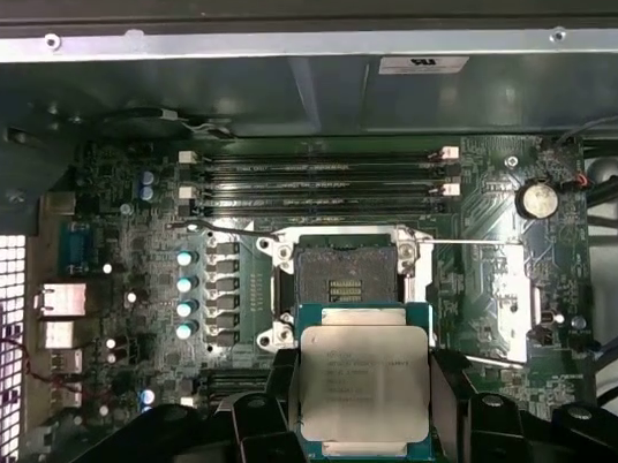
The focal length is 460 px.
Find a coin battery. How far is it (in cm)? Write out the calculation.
Location: (537, 196)
Endpoints: (514, 199), (558, 199)
Size in pixels = 558 - 514 = 44 px
Physical size ≈ 2.4 cm
Distance = focal length * physical size / size in pixels = 460 * 2.4 / 44 = 25.1 cm
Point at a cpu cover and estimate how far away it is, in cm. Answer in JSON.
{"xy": [408, 256], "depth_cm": 25.9}
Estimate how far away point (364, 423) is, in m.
0.150
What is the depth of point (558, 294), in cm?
26.4
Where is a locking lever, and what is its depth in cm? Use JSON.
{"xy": [219, 226], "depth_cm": 26.8}
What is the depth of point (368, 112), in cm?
22.7
